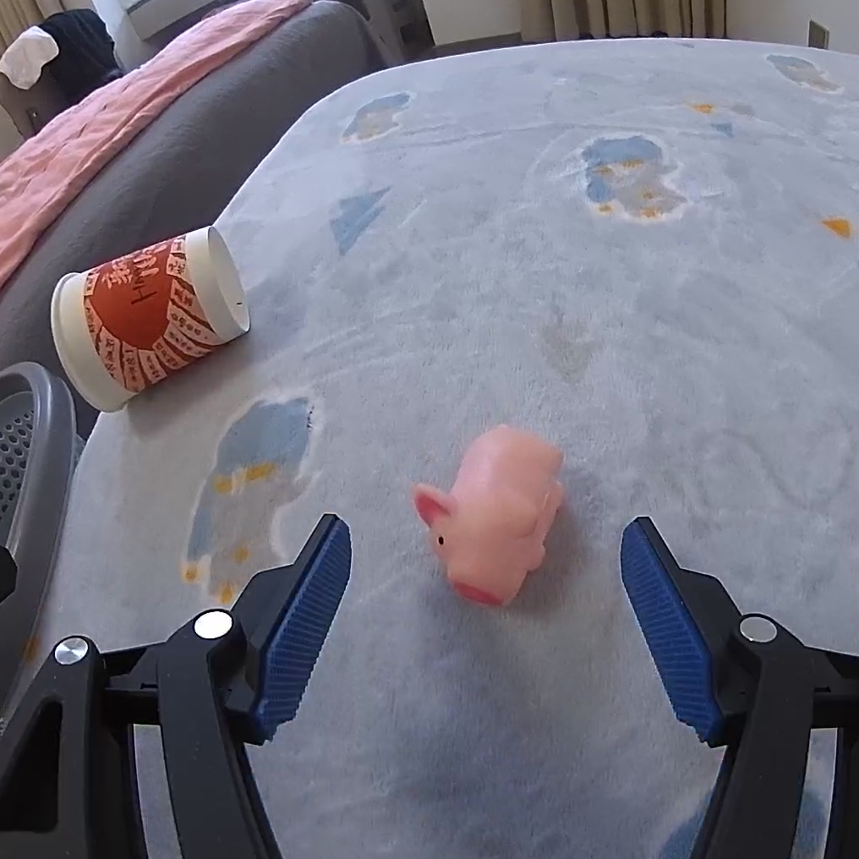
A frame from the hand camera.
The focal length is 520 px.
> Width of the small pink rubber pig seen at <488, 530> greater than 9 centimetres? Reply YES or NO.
NO
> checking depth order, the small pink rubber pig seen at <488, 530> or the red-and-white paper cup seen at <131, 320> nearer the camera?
the small pink rubber pig
